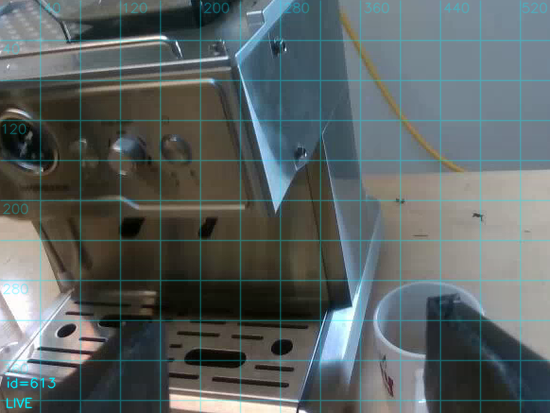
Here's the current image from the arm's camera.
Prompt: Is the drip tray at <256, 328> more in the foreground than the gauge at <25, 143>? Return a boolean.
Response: false

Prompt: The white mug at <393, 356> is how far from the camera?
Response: about 0.423 meters

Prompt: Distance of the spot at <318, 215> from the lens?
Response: about 0.483 meters

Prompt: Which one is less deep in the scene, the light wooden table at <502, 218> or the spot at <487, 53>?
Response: the light wooden table at <502, 218>

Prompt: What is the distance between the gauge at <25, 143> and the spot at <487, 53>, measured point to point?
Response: about 1.111 meters

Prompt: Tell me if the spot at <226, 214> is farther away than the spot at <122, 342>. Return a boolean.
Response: true

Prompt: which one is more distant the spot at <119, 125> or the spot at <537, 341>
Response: the spot at <537, 341>

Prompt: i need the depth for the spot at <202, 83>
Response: about 0.309 meters

